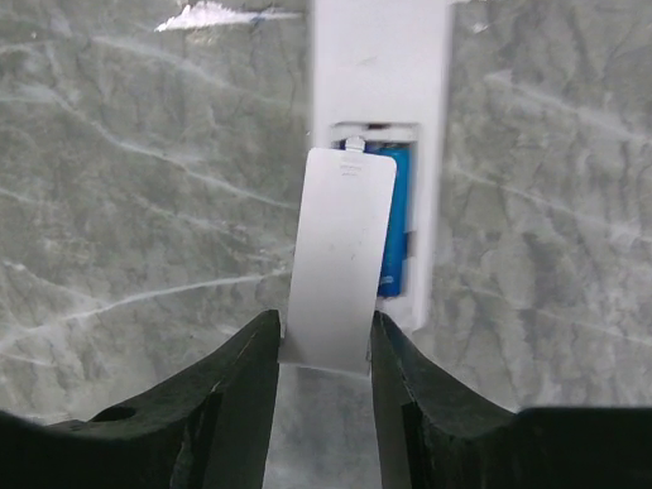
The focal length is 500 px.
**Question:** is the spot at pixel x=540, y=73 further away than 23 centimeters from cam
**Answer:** Nope

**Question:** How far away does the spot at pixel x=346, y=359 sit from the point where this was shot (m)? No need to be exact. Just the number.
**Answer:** 0.14

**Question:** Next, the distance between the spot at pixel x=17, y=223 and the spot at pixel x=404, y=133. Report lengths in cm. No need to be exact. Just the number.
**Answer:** 13

